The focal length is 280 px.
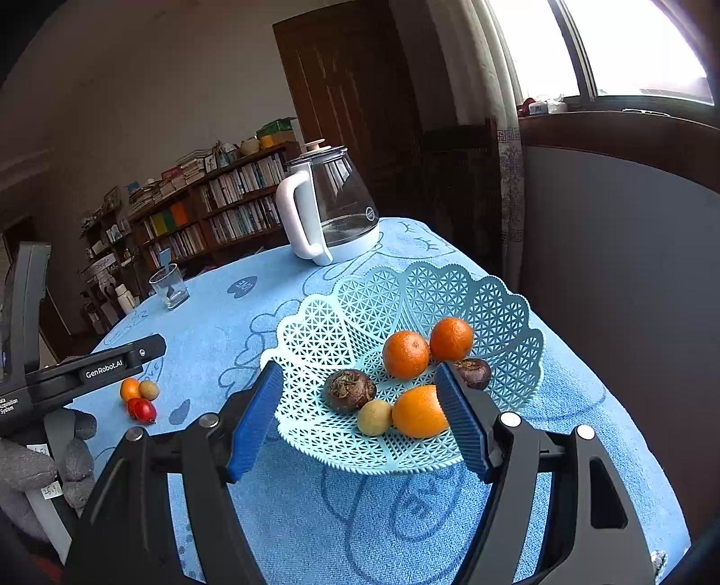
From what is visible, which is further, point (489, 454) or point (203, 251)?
point (203, 251)

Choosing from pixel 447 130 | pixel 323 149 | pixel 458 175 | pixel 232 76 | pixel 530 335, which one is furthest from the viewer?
pixel 232 76

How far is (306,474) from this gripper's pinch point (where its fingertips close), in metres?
0.108

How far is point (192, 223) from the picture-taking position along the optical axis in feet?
5.987

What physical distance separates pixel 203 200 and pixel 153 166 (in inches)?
27.02

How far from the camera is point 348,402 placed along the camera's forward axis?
19.5 cm

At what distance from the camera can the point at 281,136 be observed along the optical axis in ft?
4.940

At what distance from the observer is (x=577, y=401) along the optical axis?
14.6 centimetres

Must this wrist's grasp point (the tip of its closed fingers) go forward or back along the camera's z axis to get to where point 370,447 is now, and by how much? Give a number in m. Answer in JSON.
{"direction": "forward", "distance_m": 0.038}

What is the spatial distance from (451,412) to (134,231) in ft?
8.892

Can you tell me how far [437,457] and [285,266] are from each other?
43.7 cm

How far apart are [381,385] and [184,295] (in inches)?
18.80

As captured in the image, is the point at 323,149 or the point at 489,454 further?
the point at 323,149

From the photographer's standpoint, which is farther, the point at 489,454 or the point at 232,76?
the point at 232,76

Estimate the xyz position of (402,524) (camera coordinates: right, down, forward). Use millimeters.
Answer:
(27, 137, 122)

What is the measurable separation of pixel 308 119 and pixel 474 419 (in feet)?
6.486

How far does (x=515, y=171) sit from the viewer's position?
82.2 cm

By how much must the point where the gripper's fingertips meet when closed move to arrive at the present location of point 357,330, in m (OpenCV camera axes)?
(0.000, 0.000, 0.147)

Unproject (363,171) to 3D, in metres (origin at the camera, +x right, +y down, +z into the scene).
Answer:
(0.048, -0.841, 1.754)

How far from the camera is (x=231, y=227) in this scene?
1829 millimetres

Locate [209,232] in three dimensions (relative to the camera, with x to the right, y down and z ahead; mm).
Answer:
(-1110, -469, 1834)

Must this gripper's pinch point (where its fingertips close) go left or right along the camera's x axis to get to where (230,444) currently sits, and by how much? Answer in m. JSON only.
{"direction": "left", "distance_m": 0.039}

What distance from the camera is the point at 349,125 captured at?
1.598 m

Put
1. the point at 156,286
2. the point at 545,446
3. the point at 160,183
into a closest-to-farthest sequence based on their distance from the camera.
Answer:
the point at 545,446
the point at 156,286
the point at 160,183

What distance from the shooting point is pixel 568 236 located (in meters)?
0.665

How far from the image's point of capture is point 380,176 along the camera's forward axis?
5.783ft

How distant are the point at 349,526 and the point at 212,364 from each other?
10.06 inches
